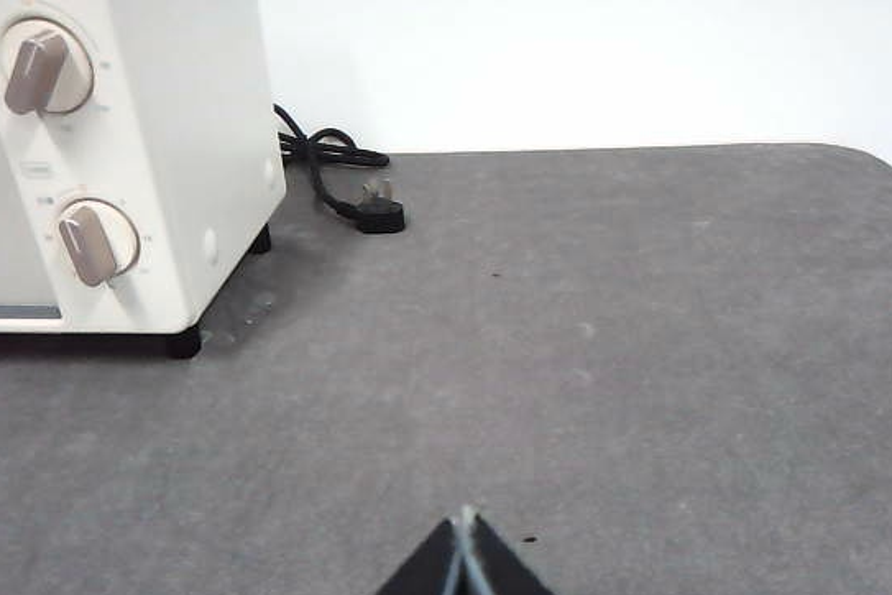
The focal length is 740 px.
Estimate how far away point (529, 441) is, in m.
0.34
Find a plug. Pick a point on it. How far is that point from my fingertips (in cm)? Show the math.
Where the fingertips would meet: pixel (467, 535), depth: about 13.4 cm
Plug: pixel (380, 214), depth: about 55.1 cm
Ahead = object depth - fingertip depth = 55.1 - 13.4 = 41.7 cm
Right of the fingertips: about -6.6 cm
Down from the fingertips: about -15.8 cm
Total distance = sqrt(ahead^2 + right^2 + down^2) = sqrt(41.7^2 + (-6.6)^2 + (-15.8)^2) = 45.1 cm
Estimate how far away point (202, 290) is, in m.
0.39
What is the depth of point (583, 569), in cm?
27.7
